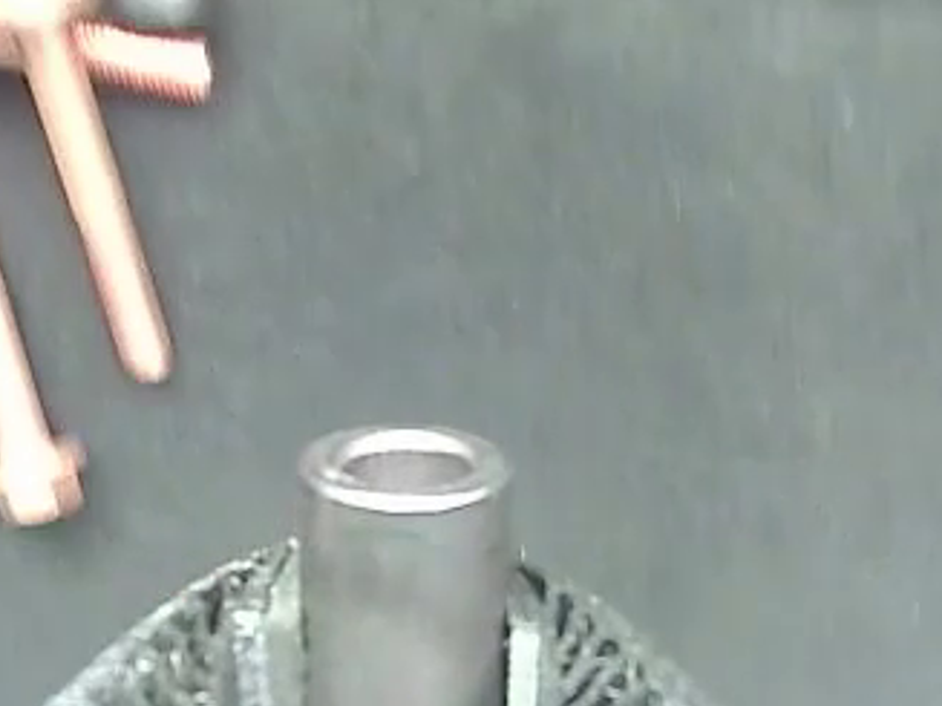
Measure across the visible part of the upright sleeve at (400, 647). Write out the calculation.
Physical span ≈ 1.8 cm
Edge pixels: (307, 649), (509, 646)
Apparent span = √((509 − 307)² + (649 − 646)²) = 202 px
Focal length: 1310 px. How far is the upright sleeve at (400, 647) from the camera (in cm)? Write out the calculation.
Depth = focal length × physical span / apparent span = 1310 × 1.8 / 202 = 11.7 cm
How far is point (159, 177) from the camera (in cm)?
24.7
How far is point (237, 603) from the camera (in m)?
0.120
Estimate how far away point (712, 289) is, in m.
0.246
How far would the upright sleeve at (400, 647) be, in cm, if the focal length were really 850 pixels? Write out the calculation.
Depth = focal length × physical span / apparent span = 850 × 1.8 / 202 = 7.6 cm
